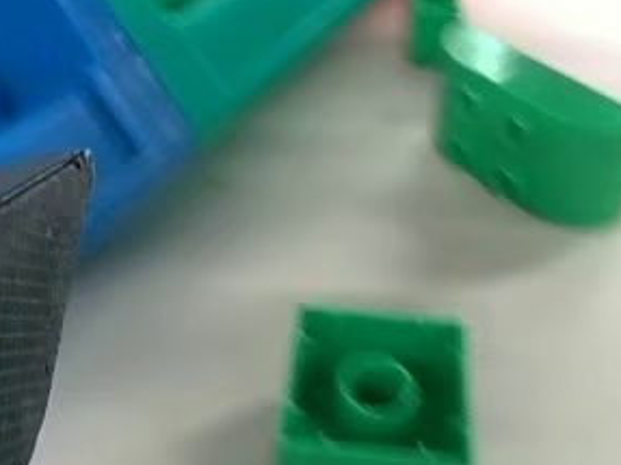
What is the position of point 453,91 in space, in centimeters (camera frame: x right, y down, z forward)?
(3.8, -3.7, 22.5)

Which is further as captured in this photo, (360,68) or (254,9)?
(360,68)

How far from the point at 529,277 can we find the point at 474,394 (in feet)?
0.135

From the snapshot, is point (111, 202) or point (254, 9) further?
point (254, 9)

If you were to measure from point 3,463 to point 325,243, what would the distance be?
0.139m

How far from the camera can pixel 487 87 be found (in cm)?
21.4

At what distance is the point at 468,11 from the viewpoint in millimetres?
312

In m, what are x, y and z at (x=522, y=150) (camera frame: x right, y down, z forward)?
(0.053, -0.021, 0.213)

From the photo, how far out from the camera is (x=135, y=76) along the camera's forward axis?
0.182m

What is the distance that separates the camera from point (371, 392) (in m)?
0.154

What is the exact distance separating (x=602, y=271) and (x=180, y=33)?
11.5 cm

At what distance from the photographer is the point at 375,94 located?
0.266 metres

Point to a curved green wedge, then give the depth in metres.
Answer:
[539,128], 0.206 metres

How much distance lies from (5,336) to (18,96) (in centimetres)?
13.1

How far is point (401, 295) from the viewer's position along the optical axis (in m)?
0.199

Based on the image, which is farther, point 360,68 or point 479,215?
point 360,68

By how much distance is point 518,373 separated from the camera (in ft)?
0.592

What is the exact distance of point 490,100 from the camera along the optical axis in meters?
0.215
